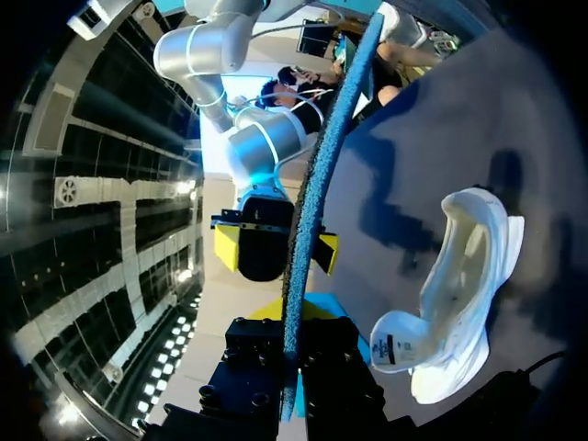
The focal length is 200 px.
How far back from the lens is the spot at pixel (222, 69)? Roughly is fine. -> 10 inches
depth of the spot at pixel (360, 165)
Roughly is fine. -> 24 inches
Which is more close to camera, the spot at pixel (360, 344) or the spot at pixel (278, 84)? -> The spot at pixel (360, 344)
